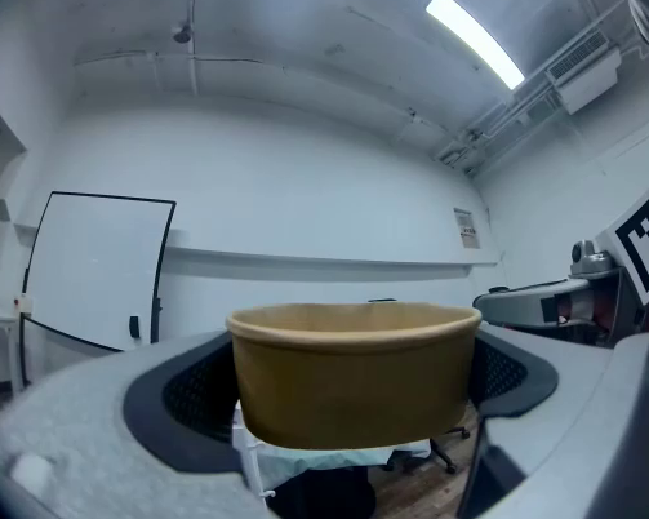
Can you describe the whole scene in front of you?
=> A tan, round-rimmed container is right in front of the camera, between the dark and grey parts at the edges of the view. Behind it is a white-walled room with a framed whiteboard on the left and a bright light on the ceiling. Part of a wooden-looking floor and a chair base can be seen lower down.
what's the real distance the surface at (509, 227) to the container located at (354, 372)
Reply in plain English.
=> My estimate is 3.45 meters.
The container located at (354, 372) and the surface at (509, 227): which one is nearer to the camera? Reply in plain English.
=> The container located at (354, 372) is nearer the lens.
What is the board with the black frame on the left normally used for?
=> It is normally used for writing or drawing on with erasable markers.
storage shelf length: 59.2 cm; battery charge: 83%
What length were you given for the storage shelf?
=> 59.2 cm
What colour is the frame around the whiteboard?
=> Black
